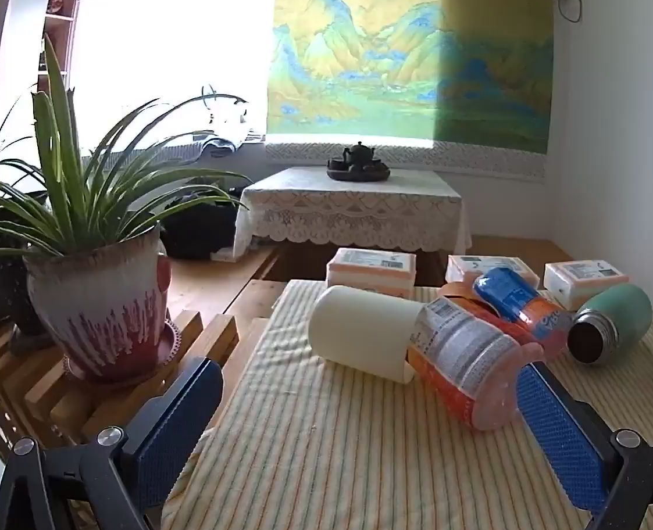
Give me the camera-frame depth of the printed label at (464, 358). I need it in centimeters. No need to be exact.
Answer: 23cm
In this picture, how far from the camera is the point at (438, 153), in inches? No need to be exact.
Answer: 65in
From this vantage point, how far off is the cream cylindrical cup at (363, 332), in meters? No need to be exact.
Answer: 0.30m
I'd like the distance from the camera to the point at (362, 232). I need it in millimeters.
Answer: 1128mm
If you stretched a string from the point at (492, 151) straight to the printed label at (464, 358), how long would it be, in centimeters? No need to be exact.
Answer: 167cm
